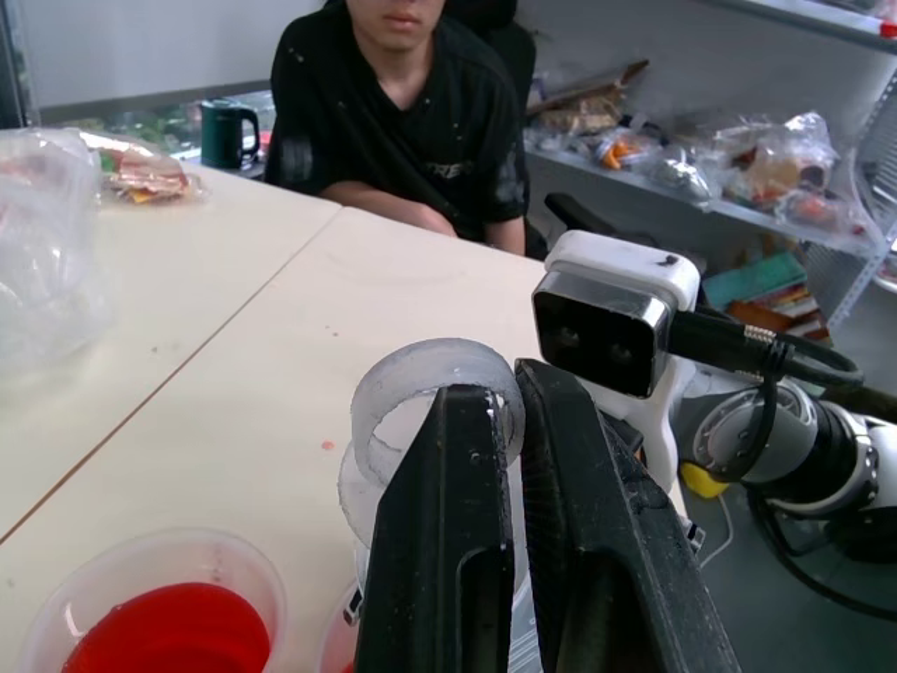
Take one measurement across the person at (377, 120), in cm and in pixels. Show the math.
Real size ≈ 40.5 cm
Edges: (276, 114), (521, 130)
Size in the image = √((521 − 276)² + (130 − 114)²) = 246 px
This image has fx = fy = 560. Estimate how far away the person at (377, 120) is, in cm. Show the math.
Depth = focal length × real size ÷ size in the image = 560 × 40.5 ÷ 246 = 92.2 cm
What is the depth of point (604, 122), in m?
1.40
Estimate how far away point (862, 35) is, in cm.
120.8
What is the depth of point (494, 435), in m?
0.07
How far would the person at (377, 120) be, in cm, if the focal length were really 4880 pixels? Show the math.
Depth = focal length × real size ÷ size in the image = 4880 × 40.5 ÷ 246 = 803.4 cm
